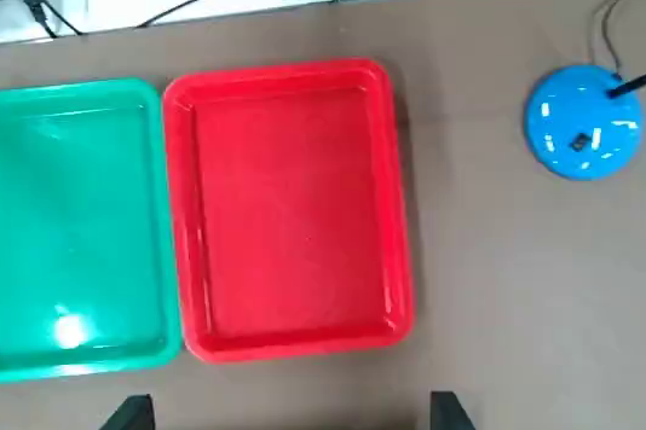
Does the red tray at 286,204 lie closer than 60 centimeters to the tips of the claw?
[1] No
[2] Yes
2
